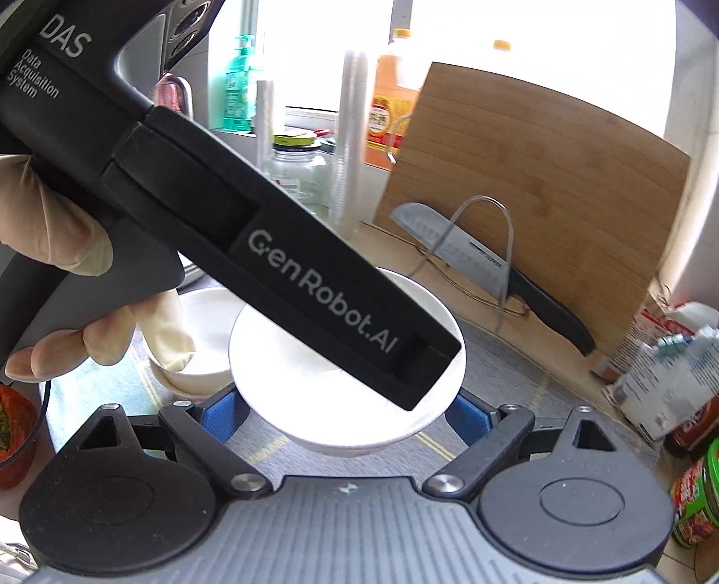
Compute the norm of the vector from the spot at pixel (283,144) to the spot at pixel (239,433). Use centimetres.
45.0 centimetres

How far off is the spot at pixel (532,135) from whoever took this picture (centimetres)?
30.2 centimetres

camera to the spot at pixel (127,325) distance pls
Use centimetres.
10.4 centimetres

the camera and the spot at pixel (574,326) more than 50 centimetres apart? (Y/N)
N

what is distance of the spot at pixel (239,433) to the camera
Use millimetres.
252 millimetres

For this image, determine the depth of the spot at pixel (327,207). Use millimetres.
618 millimetres

